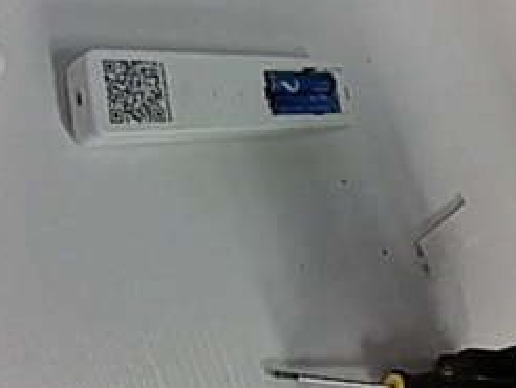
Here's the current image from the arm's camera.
Input: Which way in the image would the blue batteries need to slide to cover the remote control, left or right?
a) right
b) left
Output: b
Input: Is the remote control's center x pixel coordinate greater than the blue batteries's?
a) no
b) yes
Output: a
